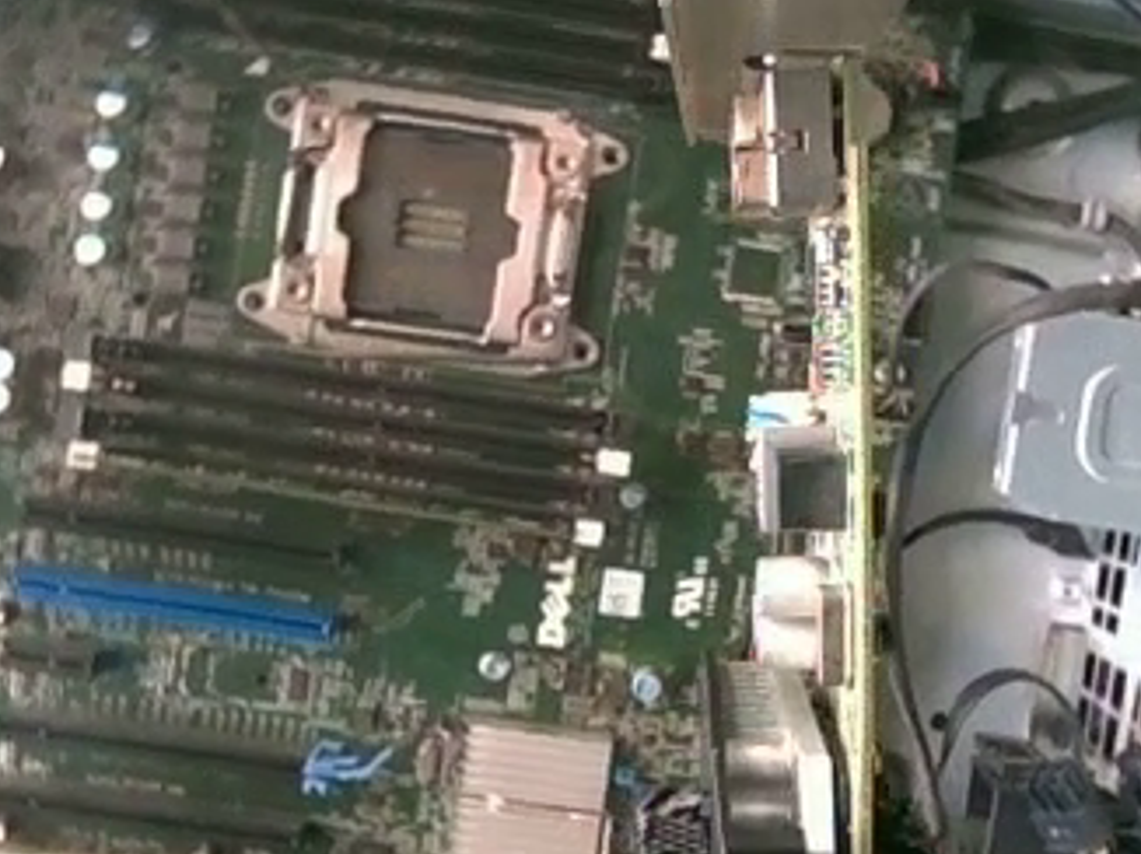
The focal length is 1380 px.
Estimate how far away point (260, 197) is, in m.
0.389
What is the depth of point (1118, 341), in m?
0.317
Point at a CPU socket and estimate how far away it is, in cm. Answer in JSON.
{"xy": [428, 215], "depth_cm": 38.9}
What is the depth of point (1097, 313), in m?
0.324
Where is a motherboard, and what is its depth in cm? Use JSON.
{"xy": [327, 330], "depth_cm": 38.9}
